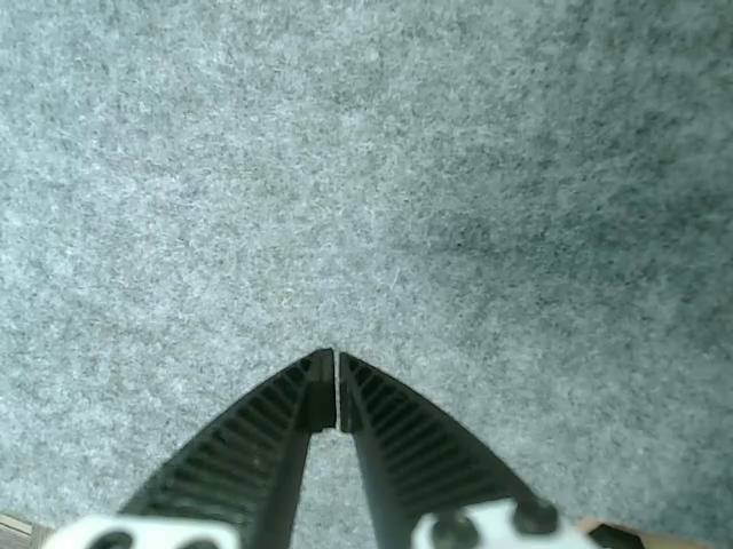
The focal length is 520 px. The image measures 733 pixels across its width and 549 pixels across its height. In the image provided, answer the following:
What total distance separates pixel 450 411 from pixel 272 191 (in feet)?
0.315

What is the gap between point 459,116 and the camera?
0.515 feet

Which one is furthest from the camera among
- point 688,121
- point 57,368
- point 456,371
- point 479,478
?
point 57,368

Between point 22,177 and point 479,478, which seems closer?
point 479,478

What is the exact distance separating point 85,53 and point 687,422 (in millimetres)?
230

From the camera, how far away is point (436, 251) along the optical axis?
0.547 feet

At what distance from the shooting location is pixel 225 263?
180 millimetres

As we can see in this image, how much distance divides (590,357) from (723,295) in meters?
0.042

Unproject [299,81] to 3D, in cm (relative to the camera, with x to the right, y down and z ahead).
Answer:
(-2.0, -6.1, 16.3)

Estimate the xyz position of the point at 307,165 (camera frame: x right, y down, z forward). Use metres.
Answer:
(-0.018, -0.036, 0.168)

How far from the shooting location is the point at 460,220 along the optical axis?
16.3 centimetres

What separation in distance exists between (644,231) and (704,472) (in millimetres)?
82

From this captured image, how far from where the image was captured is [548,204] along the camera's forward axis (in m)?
0.158

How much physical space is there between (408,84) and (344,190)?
38 millimetres

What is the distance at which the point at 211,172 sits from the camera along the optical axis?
17.4 cm

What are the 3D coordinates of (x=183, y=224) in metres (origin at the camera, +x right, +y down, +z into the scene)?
(-0.062, -0.018, 0.179)

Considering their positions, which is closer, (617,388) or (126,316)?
(617,388)

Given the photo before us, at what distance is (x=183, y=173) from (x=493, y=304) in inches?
4.42

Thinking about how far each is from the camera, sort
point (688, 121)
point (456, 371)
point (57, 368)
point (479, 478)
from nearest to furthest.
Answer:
point (479, 478), point (688, 121), point (456, 371), point (57, 368)

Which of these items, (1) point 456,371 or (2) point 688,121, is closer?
(2) point 688,121

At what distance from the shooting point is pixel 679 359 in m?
0.161

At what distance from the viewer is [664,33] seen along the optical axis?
144mm

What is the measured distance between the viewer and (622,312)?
6.32 inches
